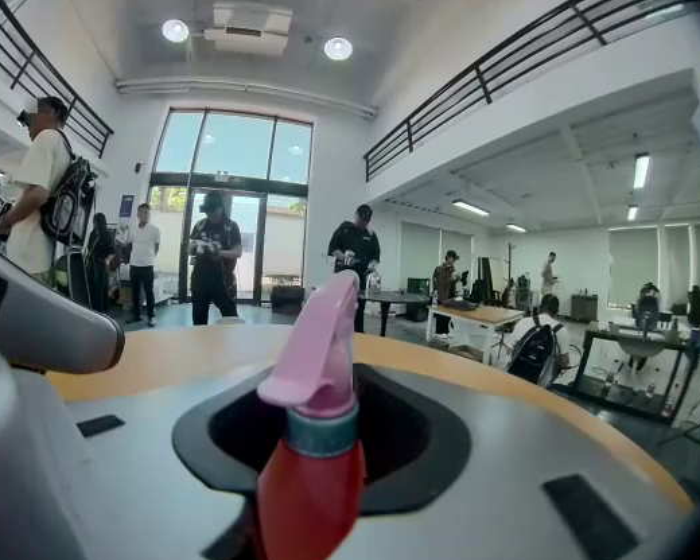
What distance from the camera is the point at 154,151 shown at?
7.098 feet

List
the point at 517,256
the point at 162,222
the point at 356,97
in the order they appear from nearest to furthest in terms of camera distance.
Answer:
1. the point at 162,222
2. the point at 356,97
3. the point at 517,256

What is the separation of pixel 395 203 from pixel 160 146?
463.9 cm

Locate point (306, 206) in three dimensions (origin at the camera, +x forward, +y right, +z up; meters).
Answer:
(3.376, -0.761, 1.293)

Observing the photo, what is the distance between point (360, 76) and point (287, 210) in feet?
10.57

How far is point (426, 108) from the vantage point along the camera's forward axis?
6.954 ft

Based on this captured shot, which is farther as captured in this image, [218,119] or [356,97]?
[356,97]

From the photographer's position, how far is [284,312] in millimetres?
3003

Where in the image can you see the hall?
(216, 259)

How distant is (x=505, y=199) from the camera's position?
2.97 metres

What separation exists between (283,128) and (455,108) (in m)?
2.98

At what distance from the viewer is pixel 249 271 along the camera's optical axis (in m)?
3.16

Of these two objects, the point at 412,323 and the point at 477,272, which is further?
the point at 477,272

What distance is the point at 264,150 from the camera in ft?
9.96

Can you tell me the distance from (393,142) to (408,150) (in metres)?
0.40

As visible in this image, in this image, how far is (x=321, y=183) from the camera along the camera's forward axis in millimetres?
3324

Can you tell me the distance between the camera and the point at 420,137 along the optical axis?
2242mm

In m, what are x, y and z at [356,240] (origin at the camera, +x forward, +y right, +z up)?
(1.903, 0.060, 0.376)
